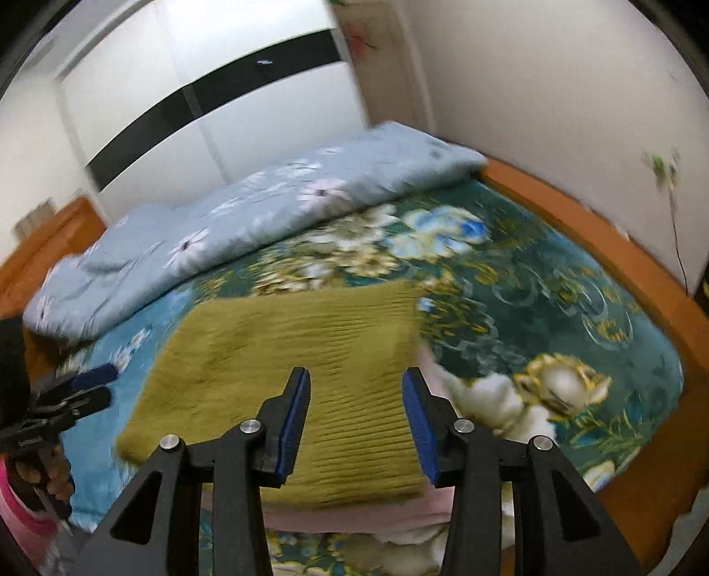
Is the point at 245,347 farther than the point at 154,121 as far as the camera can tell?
No

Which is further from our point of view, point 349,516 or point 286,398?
point 349,516

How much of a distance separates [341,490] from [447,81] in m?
3.143

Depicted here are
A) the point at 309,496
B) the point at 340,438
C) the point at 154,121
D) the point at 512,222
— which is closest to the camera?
the point at 309,496

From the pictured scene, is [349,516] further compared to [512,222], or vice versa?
[512,222]

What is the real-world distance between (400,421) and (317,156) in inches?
45.83

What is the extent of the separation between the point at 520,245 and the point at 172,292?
88.1 cm

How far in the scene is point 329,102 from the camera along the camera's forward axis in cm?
153.0

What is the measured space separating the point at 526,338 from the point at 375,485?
24.9 cm

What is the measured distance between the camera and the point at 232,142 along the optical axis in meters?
1.543

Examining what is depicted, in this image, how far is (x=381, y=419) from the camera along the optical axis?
155 mm

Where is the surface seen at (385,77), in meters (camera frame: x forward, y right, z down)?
(2.621, 0.378, -2.616)

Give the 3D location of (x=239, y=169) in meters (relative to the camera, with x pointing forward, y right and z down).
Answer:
(1.669, -0.803, -0.837)

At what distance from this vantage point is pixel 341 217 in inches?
26.14

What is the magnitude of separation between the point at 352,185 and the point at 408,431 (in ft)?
1.940

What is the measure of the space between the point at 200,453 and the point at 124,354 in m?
0.786

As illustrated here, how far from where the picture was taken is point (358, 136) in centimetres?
122.3

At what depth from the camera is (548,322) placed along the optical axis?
0.278m

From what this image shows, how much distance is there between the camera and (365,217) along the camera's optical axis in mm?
627

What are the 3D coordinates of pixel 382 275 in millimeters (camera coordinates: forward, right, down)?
(448, 47, -20)

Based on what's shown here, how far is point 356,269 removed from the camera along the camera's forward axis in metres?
0.486

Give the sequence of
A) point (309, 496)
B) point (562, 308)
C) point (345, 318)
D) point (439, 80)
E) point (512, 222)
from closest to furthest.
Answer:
point (309, 496) → point (345, 318) → point (562, 308) → point (512, 222) → point (439, 80)

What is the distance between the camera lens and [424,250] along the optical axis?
464 millimetres
